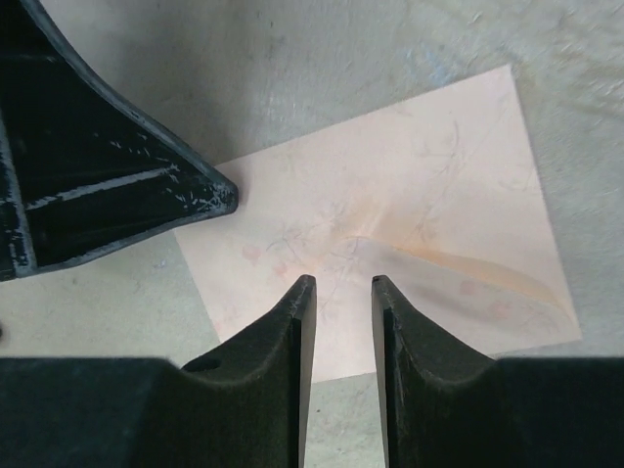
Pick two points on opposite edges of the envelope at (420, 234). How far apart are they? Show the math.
Physical size ≈ 16.0 cm
Edge pixels: (201, 293), (544, 202)
Size in pixels = √((544 - 201)² + (293 - 202)²) = 355 px
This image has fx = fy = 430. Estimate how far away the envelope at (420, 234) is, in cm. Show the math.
Depth = focal length × physical size / size in pixels = 430 × 16.0 / 355 = 19.4 cm
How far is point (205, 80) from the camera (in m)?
0.179
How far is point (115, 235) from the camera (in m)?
0.148
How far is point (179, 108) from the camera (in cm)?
18.4
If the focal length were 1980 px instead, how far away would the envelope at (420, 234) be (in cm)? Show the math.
Depth = focal length × physical size / size in pixels = 1980 × 16.0 / 355 = 89.2 cm
